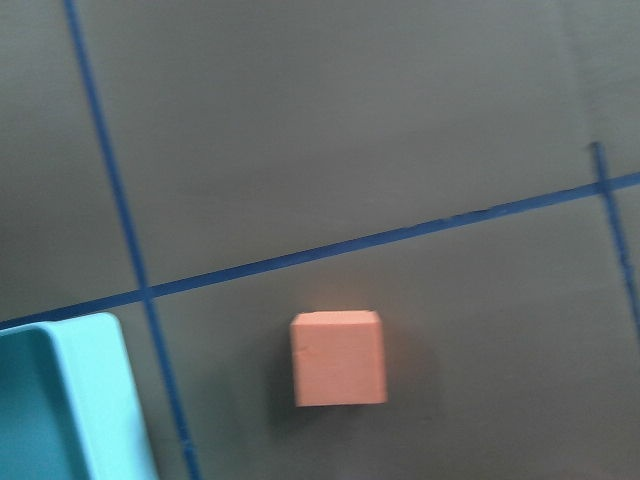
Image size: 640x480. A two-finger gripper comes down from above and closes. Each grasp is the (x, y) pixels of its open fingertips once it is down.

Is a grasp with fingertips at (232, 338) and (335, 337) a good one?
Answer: No

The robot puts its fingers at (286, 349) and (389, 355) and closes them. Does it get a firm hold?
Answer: Yes

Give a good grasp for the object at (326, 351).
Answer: [[283, 352], [393, 351]]

